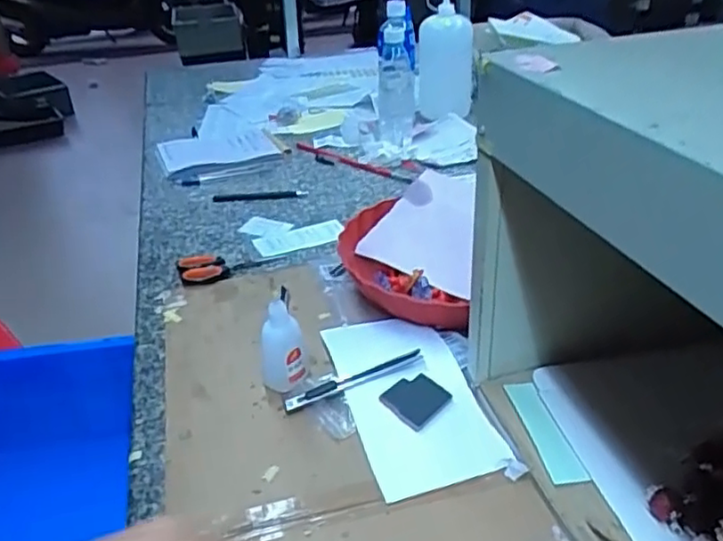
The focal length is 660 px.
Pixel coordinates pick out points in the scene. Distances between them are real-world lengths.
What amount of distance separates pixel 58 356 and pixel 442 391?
1.797 feet

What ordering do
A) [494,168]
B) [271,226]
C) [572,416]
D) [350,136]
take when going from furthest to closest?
[350,136]
[271,226]
[572,416]
[494,168]

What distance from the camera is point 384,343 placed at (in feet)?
1.949

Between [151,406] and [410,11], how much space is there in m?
0.846

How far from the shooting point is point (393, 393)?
54.3 centimetres

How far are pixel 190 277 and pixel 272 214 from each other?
0.194 metres

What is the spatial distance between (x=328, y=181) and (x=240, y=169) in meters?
0.150

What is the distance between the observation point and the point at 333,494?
46.9cm

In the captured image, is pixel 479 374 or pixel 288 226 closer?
pixel 479 374

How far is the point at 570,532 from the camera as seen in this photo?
0.426 meters

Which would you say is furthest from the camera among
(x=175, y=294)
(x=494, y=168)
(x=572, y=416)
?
(x=175, y=294)

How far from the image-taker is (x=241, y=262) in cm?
78.6

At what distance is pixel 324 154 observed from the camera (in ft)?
3.619

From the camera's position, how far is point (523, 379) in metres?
0.542

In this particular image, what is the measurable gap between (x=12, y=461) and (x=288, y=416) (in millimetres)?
589

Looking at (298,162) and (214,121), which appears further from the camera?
(214,121)

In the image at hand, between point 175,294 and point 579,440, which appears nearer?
point 579,440

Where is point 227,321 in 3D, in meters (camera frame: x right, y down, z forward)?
(-0.136, 0.052, 0.669)

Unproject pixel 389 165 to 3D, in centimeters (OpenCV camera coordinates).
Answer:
(4.4, -16.5, 103.5)

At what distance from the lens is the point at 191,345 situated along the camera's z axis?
643 mm

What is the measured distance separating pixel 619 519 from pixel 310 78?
52.68 inches

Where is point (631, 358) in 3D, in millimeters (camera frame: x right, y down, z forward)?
(237, 77, 576)

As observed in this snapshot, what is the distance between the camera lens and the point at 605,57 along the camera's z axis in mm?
468
